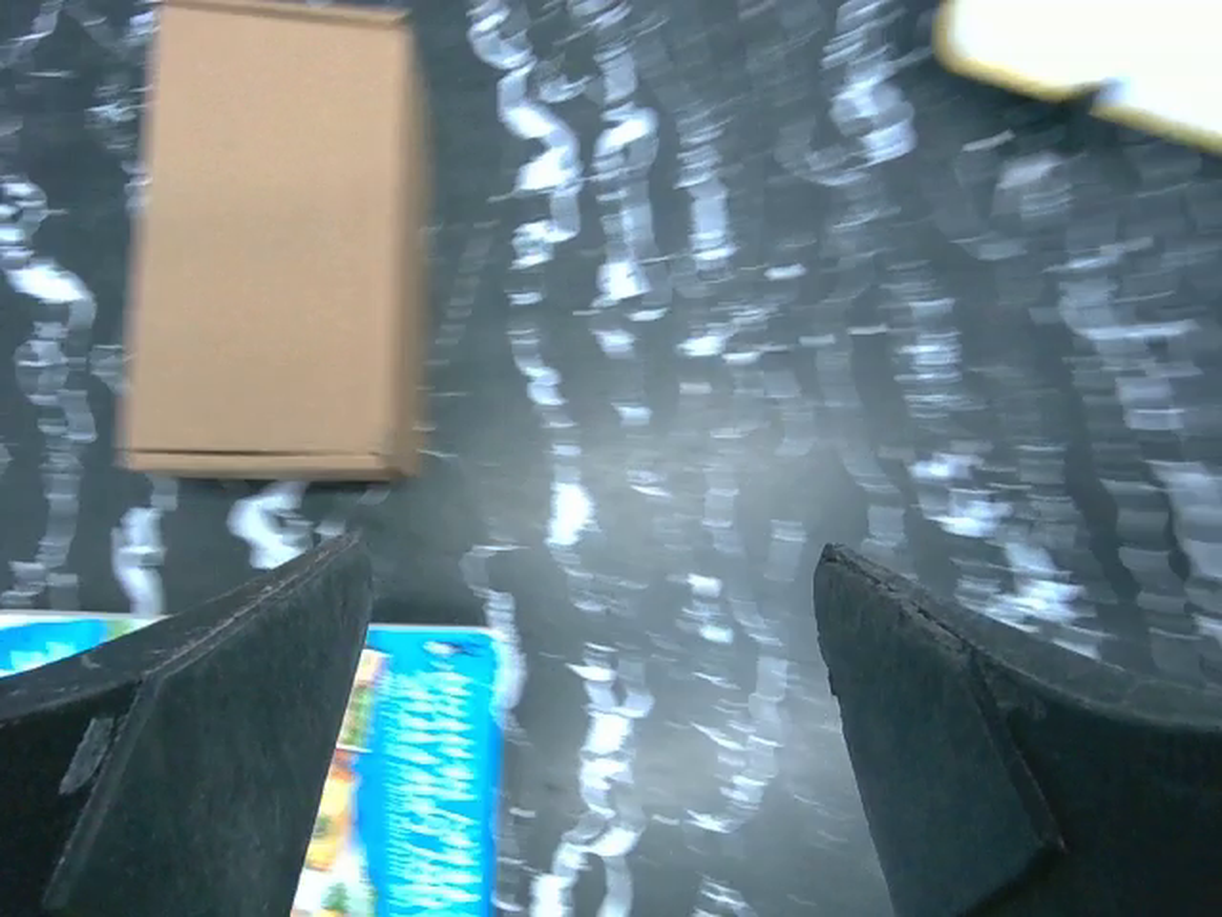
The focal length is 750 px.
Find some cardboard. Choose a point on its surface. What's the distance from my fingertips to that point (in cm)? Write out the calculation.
Where the fingertips would meet: pixel (587, 559), depth ≈ 14.9 cm
Cardboard: pixel (277, 310), depth ≈ 27.5 cm
Ahead = object depth − fingertip depth = 27.5 − 14.9 = 12.6 cm
Right of the fingertips ≈ -11.6 cm
Down from the fingertips ≈ -7.5 cm
Straight-line distance = √(ahead² + right² + down²) = √(12.6² + (-11.6)² + (-7.5)²) = 18.7 cm
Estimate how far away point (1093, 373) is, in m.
0.381
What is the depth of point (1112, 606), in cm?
36.5
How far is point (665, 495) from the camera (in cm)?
34.0
